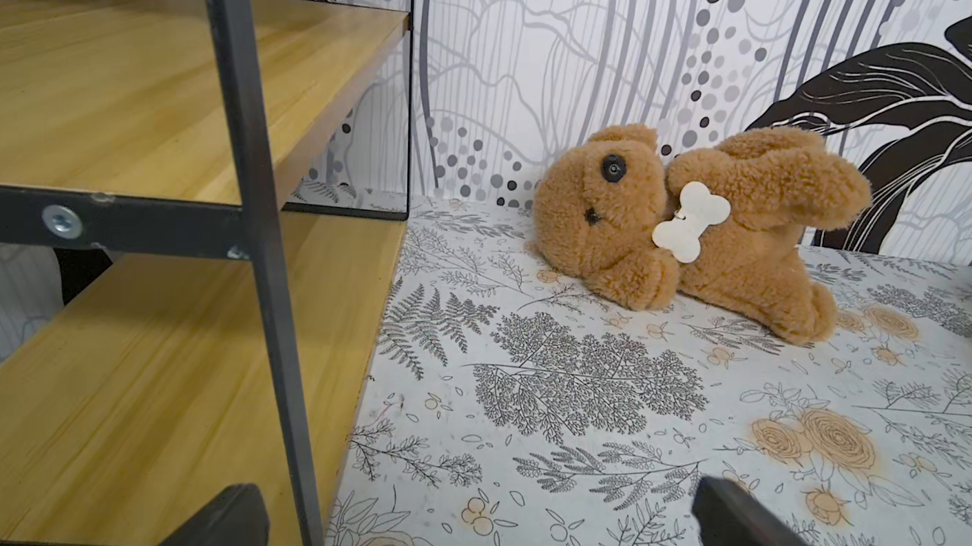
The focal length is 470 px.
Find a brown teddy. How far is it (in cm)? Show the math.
Pixel: (607, 193)
Edges: (541, 182), (801, 237)
Apparent size = sqrt((801 - 541)^2 + (237 - 182)^2) = 266 px
Real size: about 20.9 cm
Distance from the camera = focal length * real size / apparent size = 470 * 20.9 / 266 = 36.9 cm
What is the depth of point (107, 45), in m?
0.189
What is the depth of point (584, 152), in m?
0.371
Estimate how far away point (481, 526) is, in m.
0.223
